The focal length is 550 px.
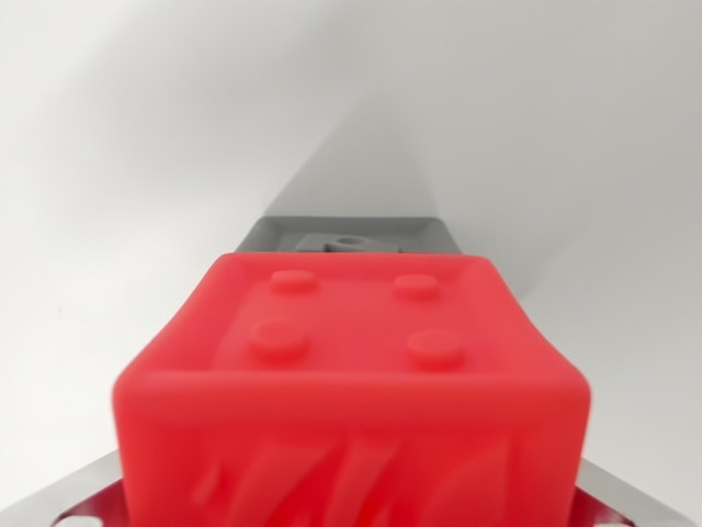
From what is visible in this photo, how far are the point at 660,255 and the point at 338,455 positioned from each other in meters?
0.137

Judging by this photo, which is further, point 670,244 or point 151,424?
point 670,244

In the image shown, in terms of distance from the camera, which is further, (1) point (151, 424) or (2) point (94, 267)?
(2) point (94, 267)

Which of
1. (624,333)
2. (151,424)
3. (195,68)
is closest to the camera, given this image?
(151,424)

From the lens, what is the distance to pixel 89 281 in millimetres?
169

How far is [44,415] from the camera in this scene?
0.599ft

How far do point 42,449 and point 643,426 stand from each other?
0.652ft

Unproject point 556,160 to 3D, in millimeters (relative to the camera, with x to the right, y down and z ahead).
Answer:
(55, -30, 158)

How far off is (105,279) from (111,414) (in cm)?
4.7

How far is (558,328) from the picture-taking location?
17.2cm

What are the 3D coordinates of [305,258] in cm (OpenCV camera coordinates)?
(-1.0, -0.1, 9.9)

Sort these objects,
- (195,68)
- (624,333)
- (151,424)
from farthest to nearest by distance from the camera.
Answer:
(624,333) > (195,68) > (151,424)

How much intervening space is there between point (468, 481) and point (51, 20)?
0.153m

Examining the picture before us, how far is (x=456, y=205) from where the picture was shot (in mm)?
161

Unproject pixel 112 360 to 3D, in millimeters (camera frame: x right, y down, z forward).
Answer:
(-78, 30, 177)

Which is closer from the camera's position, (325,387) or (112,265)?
(325,387)

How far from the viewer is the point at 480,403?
6.7 centimetres

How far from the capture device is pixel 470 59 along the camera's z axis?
0.491 feet

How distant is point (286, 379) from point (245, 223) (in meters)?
0.103

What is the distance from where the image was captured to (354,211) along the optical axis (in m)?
0.162

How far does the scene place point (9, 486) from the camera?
7.52 inches

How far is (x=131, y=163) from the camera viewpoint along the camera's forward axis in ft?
0.519
